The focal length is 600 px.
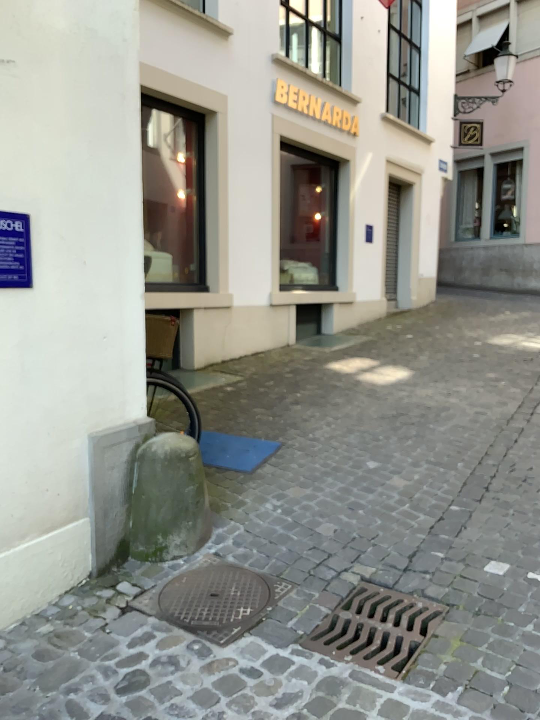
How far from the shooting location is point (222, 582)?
2641 mm

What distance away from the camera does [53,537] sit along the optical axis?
2.51m

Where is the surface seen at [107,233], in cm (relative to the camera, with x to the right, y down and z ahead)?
(-73, -55, 267)

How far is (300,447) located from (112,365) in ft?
5.90

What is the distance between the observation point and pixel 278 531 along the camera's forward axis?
10.1 feet

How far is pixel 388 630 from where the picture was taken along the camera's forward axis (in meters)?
2.27

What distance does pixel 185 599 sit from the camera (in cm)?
252

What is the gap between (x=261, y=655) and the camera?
2158mm

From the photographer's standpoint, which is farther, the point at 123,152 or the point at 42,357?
the point at 123,152

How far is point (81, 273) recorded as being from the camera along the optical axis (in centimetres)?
256

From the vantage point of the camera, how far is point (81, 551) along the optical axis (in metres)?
2.65

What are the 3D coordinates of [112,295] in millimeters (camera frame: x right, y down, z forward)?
(-715, -282, 2725)

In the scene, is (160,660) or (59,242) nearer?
(160,660)

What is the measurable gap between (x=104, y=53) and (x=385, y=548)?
2544 millimetres

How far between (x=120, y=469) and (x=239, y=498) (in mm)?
875

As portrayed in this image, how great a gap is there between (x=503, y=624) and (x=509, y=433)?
236 centimetres

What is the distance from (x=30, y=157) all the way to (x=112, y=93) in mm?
538

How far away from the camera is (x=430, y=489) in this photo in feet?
11.4

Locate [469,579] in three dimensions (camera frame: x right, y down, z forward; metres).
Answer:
(0.85, 0.95, 2.58)

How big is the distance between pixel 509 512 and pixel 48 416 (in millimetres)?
2346

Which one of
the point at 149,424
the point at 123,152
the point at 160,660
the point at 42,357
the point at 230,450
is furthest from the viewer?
the point at 230,450

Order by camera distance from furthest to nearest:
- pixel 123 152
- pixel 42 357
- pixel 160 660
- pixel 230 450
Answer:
1. pixel 230 450
2. pixel 123 152
3. pixel 42 357
4. pixel 160 660
